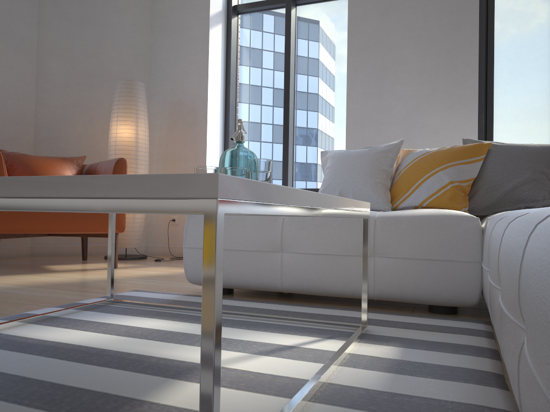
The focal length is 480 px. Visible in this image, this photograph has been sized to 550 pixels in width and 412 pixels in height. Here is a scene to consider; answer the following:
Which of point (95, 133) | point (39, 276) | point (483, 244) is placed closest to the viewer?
point (483, 244)

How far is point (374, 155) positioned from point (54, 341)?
192 cm

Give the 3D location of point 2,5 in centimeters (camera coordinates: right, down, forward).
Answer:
(-225, -166, 393)

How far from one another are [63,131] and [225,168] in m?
3.51

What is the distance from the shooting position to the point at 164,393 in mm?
1006

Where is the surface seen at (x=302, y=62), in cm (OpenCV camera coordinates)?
(27, -138, 457)

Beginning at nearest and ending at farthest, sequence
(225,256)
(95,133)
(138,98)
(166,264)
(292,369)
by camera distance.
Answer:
(292,369) < (225,256) < (166,264) < (138,98) < (95,133)

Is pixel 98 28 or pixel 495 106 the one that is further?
pixel 98 28

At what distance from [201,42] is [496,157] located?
2.97 m

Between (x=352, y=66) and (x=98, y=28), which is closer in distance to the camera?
(x=352, y=66)

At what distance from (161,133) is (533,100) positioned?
3259 mm

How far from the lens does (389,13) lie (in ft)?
12.5

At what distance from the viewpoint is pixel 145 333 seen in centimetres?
151

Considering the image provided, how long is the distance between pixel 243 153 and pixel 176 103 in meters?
3.23

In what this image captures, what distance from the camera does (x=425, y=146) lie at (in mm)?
3687

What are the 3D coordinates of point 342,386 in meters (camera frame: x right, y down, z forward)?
(0.15, 0.40, 1.07)

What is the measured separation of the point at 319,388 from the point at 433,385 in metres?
0.26

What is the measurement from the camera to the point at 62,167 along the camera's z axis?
138 inches

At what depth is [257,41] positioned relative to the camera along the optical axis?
4750 millimetres

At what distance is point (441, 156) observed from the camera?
2535mm

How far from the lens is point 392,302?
2.22 m

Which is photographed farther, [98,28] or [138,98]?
[98,28]

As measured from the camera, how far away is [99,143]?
4448mm
